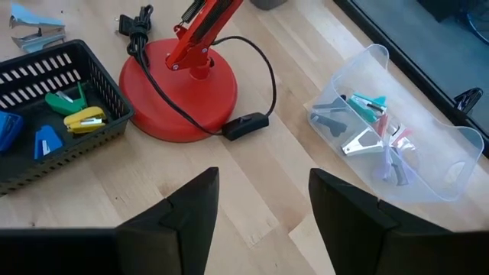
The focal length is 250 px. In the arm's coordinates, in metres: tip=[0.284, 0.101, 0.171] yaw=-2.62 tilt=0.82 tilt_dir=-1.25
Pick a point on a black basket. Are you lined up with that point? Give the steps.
Black basket: at (48, 71)
Where the gripper would land, going straight down: (216, 223)
Offset right in the picture ≈ -0.195 m
Offset up in the picture ≈ 0.147 m
Picture right, in the arm's axes = (cos(yaw), sin(yaw)) = (cos(-2.62), sin(-2.62)) = (-0.867, -0.498)
Picture up, in the arm's axes = (-sin(yaw), cos(yaw)) = (0.498, -0.867)
Move = offset right × picture right + offset up × picture up = -0.195 × (-0.867, -0.498) + 0.147 × (0.498, -0.867) = (0.242, -0.030) m
New position = tip + move = (0.284, 0.101) + (0.242, -0.030) = (0.526, 0.071) m
Length of the move = √(0.242² + (-0.030)²) = 0.244 m
Lined up (within 0.02 m)? 0.244 ≥ 0.02, so no
